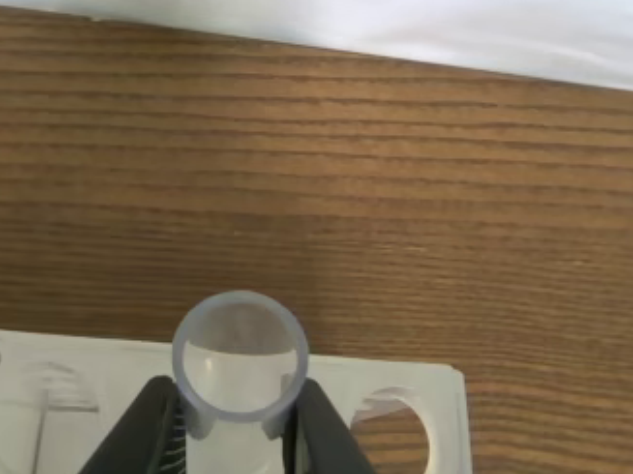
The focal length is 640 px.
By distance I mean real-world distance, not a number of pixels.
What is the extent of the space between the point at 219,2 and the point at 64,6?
0.199 feet

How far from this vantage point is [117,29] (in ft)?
0.793

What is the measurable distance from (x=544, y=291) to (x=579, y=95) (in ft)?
0.328

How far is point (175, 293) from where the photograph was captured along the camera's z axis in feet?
0.691

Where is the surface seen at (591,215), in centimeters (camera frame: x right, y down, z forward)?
(11.1, -0.9, 27.6)

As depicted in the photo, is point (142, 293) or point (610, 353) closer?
point (142, 293)

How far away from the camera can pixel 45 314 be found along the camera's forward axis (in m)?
0.195

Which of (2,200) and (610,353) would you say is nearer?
(2,200)

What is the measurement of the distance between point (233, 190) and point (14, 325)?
0.089m

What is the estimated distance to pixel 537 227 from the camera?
266 millimetres

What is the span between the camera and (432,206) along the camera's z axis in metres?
0.256

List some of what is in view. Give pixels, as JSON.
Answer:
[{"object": "clear test tube", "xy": [239, 349]}]

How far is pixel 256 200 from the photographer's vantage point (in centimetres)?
23.4

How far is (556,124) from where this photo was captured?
29.0 cm

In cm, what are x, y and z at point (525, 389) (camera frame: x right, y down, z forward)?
(7.3, 5.4, 23.7)

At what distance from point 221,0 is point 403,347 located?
5.80 inches

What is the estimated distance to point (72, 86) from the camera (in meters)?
0.227

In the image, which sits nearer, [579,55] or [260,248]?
[260,248]
